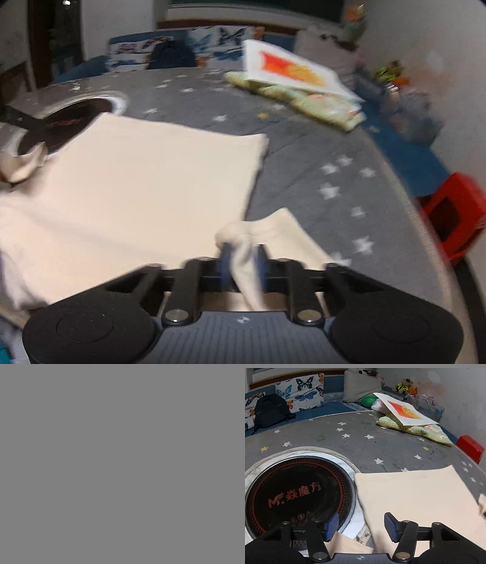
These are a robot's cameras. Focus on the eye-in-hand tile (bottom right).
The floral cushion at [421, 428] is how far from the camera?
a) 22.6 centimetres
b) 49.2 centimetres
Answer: b) 49.2 centimetres
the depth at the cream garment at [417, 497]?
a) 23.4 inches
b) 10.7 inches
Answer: b) 10.7 inches
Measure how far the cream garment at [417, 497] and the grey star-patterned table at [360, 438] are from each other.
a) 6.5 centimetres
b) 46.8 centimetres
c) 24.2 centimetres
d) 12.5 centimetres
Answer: c) 24.2 centimetres
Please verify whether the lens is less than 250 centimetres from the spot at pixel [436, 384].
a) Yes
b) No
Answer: a) Yes
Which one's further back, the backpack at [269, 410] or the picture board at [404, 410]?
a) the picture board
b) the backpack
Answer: b) the backpack
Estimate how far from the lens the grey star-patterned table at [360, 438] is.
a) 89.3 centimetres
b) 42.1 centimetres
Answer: b) 42.1 centimetres
